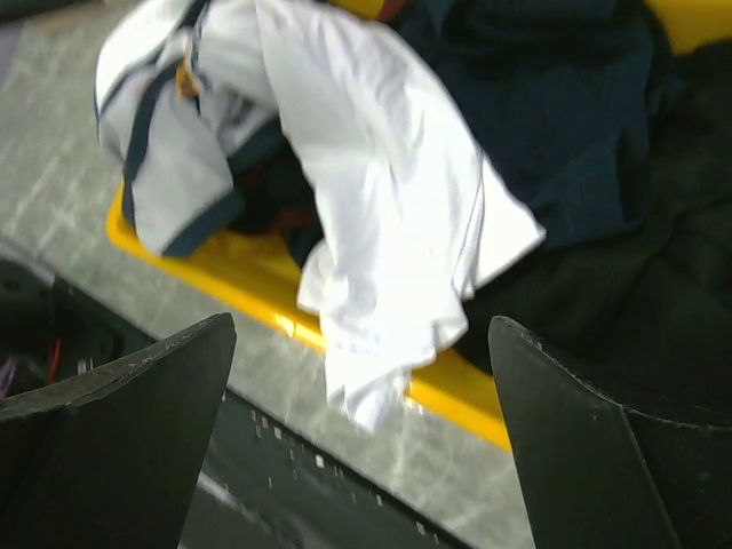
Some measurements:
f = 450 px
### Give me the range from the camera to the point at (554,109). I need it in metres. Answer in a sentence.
The point at (554,109) has a depth from the camera of 0.238 metres.

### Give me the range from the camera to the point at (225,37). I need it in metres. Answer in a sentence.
The point at (225,37) has a depth from the camera of 0.247 metres.

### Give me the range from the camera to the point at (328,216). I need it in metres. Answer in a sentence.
The point at (328,216) has a depth from the camera of 0.258 metres.

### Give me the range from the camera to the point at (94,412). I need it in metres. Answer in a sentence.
The point at (94,412) has a depth from the camera of 0.078 metres.

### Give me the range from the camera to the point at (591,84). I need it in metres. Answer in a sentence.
The point at (591,84) has a depth from the camera of 0.228 metres.

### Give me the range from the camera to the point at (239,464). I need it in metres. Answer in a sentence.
The point at (239,464) has a depth from the camera of 0.334 metres.

